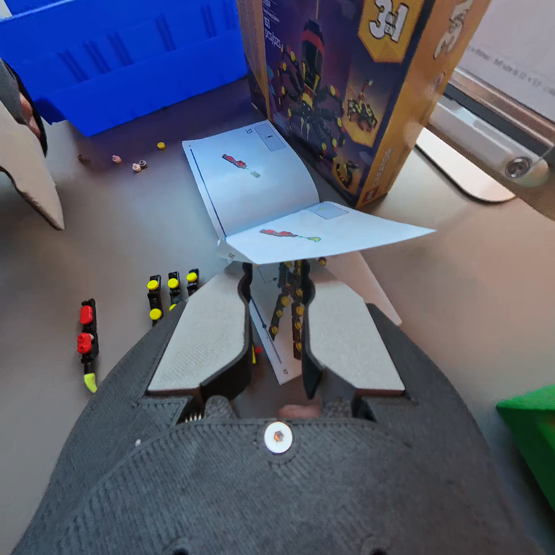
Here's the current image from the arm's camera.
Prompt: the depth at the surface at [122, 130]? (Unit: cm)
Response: 28.2

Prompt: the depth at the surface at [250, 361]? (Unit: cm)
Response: 8.1

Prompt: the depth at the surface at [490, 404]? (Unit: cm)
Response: 16.0

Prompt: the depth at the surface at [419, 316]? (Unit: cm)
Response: 18.4

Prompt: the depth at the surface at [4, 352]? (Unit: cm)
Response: 18.9

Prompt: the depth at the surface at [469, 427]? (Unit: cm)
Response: 5.6

